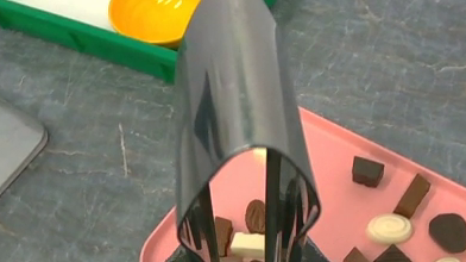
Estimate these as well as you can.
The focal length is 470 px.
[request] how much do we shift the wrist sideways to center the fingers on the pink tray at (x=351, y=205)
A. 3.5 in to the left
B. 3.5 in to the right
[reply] B
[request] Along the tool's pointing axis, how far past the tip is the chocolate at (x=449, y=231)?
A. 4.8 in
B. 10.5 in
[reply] A
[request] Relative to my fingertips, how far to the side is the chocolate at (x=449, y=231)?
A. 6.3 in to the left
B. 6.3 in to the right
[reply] B
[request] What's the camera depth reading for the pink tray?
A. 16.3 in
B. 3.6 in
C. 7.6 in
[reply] A
